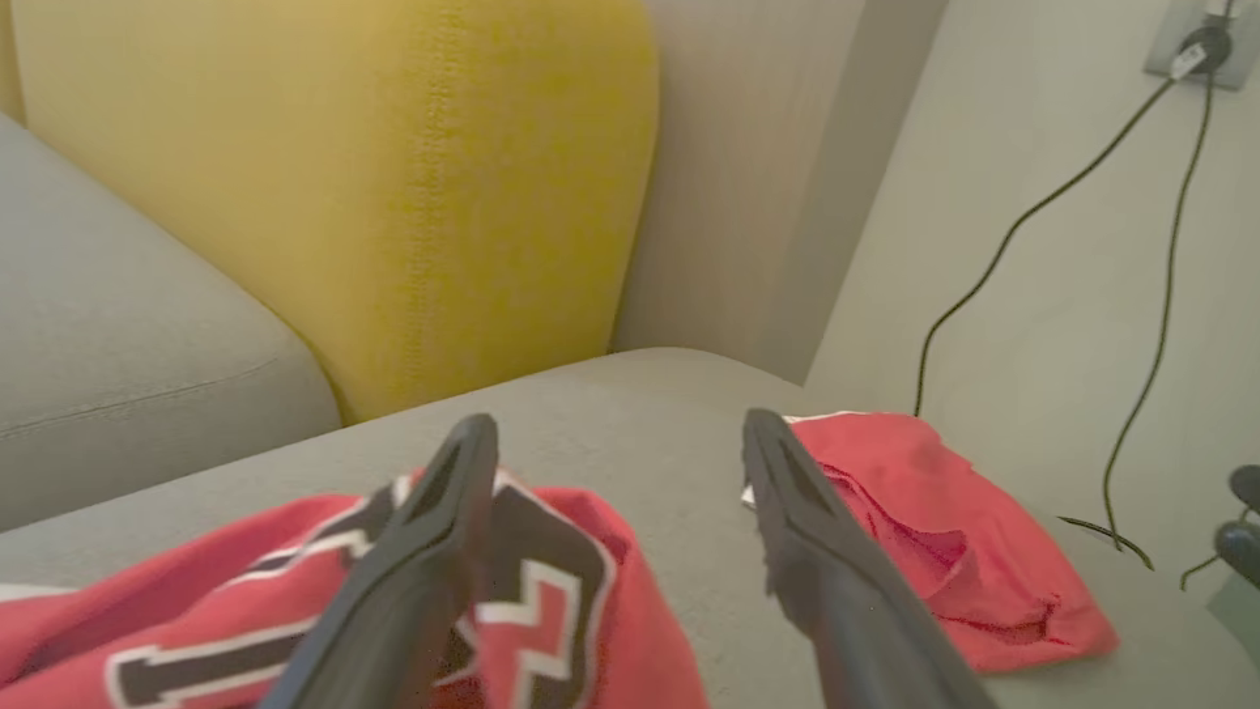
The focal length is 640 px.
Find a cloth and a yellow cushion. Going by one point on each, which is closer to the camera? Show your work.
Cloth: at (1017, 606), depth ≈ 31.0 cm
Yellow cushion: at (344, 79), depth ≈ 48.5 cm
Comparison: 31.0 < 48.5
Closer to the camera: cloth
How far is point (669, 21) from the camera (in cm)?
65.4
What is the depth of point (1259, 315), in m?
0.589
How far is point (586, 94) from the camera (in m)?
0.547
